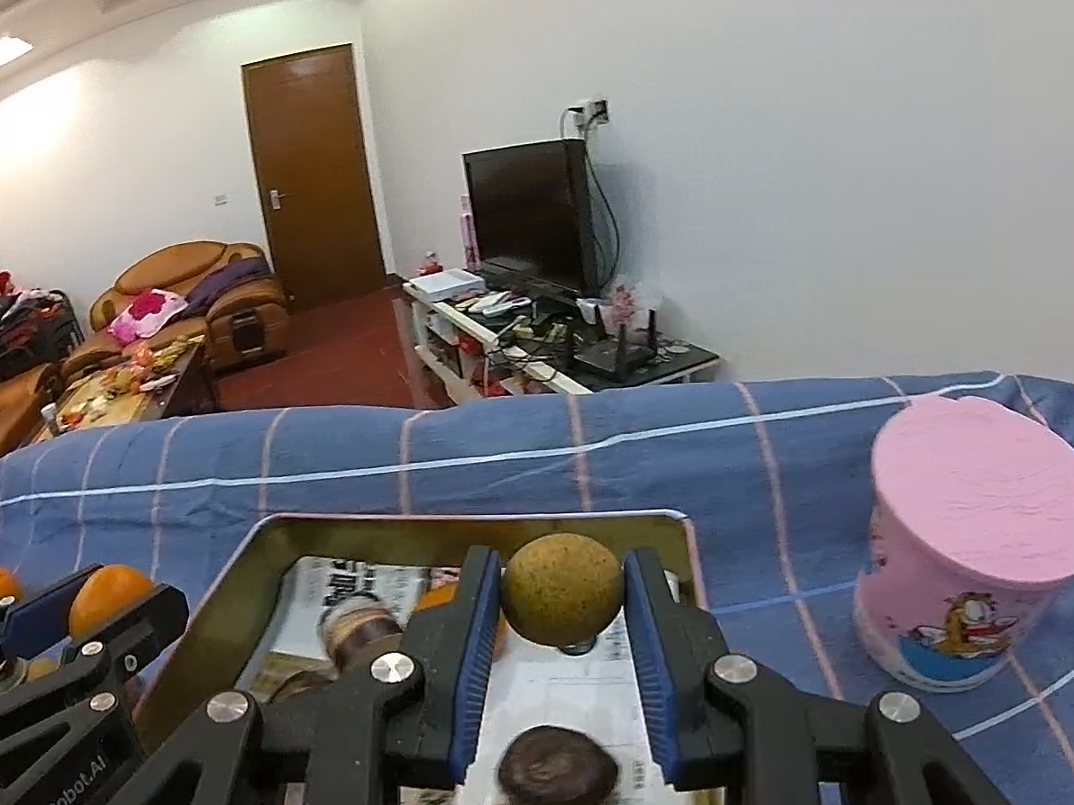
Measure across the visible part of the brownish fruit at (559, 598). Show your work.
Real size ≈ 2.5 cm
Edges: (547, 645), (577, 534)
Size in pixels = √((577 − 547)² + (645 − 534)²) = 115 px
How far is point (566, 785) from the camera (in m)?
0.140
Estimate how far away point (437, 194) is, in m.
2.789
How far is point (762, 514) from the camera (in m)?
0.245
